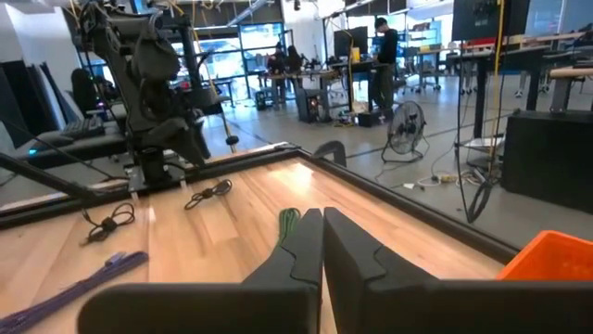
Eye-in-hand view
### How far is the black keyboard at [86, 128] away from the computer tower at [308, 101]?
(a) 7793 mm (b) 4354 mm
b

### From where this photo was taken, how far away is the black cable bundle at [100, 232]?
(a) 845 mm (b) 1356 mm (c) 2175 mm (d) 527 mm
d

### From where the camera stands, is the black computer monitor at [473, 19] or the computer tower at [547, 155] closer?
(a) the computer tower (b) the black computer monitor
a

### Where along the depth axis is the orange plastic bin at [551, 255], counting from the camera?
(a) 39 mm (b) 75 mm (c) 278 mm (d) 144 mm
c

